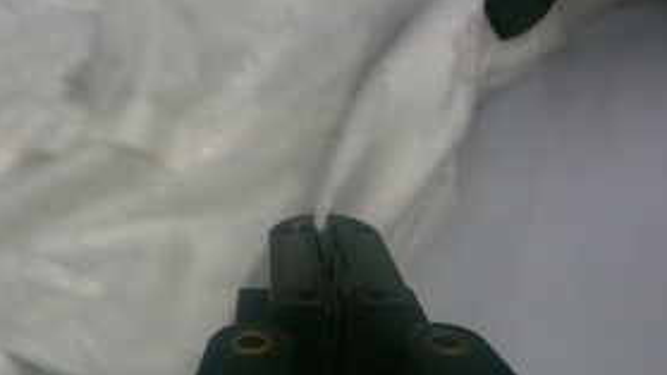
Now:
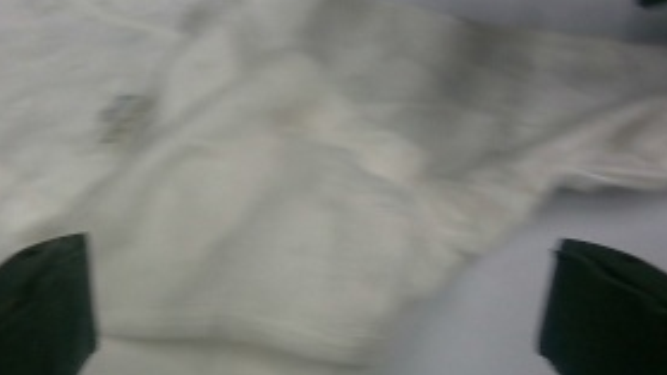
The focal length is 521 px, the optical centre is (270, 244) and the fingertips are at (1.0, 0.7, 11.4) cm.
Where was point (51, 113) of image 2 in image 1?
[25, 82]
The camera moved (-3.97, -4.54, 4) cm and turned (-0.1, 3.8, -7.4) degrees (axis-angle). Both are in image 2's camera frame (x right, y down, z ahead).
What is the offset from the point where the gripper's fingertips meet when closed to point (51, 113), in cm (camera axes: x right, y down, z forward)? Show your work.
In image 1: (25, 82)
Lens distortion: small
With the camera's turn undone = (25, 82) rotated by (0.1, -3.8, 7.4) degrees = (5, 42)
Parallax in y = 42 - 113 = -71 px
Pixels from centre = 42 - 244 = -202 px
Depth = (focal length · move down - pixels from centre · move ahead) / parallax = (521 · (-4.54) - (-202) · 4) / (-71) = (-2365.34 - (-808)) / (-71) = -1557.34 / (-71) = 21.9 cm
Right of the camera = (x - centre x) · depth / focal length = (51 - 270) · 21.9 / 521 = -9.2 cm
Down from the camera = (y - centre y) · depth / focal length = (113 - 244) · 21.9 / 521 = -5.5 cm
From the fingertips = (right, down, depth) - fingertips = (-9.2, -5.5, 21.9) - (1.0, 0.7, 11.4) = (-10.2, -6.2, 10.5) cm
Is that point where the fingertips would close? no
